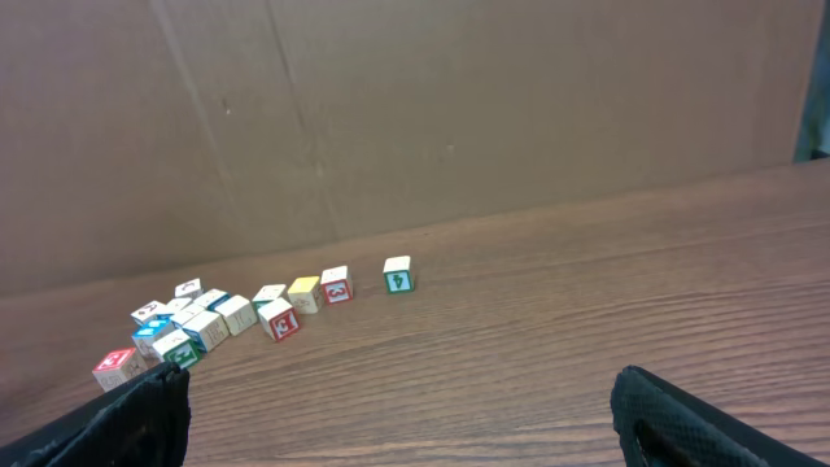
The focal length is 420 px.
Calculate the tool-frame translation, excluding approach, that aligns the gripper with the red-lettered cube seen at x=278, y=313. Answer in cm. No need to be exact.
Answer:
Left: 14 centimetres, down: 19 centimetres
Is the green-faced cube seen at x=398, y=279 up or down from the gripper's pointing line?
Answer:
Down
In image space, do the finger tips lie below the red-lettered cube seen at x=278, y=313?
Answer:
Yes
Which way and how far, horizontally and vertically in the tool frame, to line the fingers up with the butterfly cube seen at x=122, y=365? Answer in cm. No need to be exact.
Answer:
Left: 28 centimetres, down: 22 centimetres
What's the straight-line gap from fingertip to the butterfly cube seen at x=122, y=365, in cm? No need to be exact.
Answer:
43 centimetres
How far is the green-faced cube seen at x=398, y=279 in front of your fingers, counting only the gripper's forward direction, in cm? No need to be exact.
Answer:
34 centimetres
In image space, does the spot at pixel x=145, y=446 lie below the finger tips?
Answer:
Yes
